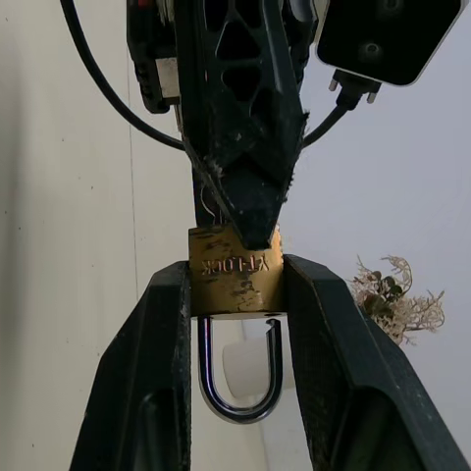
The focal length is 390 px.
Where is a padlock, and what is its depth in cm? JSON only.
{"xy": [235, 279], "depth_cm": 9.1}
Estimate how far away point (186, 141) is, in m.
0.089
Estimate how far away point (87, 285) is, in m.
0.264
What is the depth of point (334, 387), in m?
0.063
